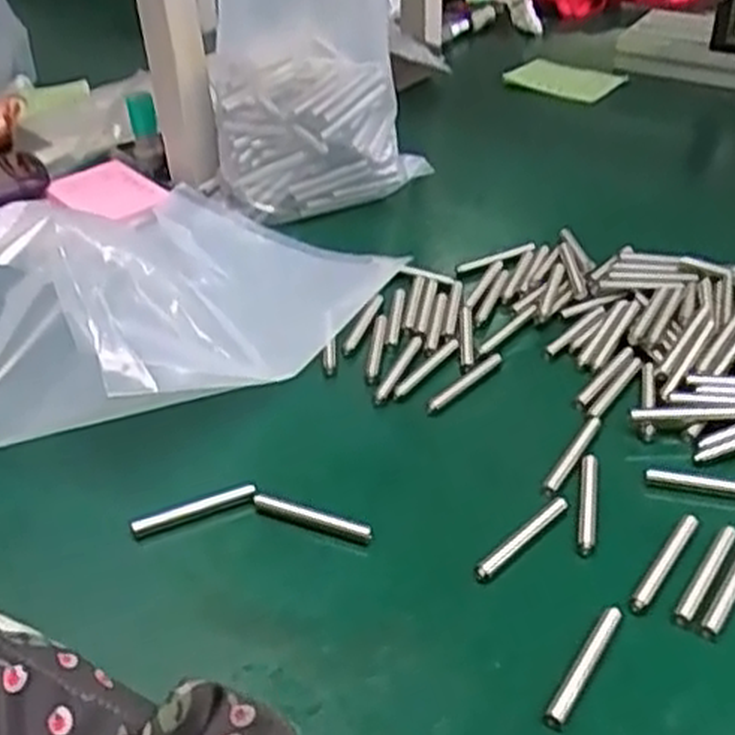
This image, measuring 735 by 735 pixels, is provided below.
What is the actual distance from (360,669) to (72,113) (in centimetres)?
61.1

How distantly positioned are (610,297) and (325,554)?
0.26 metres

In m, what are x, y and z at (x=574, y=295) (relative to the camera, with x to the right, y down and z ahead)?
(0.125, -0.044, 0.564)

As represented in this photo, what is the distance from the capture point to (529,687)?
0.35 m

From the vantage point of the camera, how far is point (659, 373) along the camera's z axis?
1.642 ft

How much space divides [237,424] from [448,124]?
519 mm

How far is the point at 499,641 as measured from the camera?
0.37 meters

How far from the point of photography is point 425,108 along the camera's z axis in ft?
2.98

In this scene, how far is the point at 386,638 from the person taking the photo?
1.221 feet

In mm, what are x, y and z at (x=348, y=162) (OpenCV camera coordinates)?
(-14, -146, 654)

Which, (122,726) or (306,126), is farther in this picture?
(306,126)

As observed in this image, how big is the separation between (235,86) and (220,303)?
0.639 feet

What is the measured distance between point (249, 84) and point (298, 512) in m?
0.38

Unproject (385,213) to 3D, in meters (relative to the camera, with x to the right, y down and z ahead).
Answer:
(0.014, -0.118, 0.703)

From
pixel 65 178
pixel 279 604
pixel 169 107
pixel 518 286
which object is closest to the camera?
pixel 279 604

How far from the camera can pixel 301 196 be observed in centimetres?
66.3

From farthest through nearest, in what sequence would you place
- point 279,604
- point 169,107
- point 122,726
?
point 169,107 > point 279,604 > point 122,726

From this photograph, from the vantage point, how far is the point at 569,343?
0.53 metres

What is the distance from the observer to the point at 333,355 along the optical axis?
1.725 feet

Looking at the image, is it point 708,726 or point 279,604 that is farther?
point 279,604

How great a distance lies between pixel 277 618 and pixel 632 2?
957 millimetres

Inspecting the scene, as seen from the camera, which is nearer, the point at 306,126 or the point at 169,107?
the point at 306,126

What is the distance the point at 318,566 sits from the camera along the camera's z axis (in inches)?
15.82
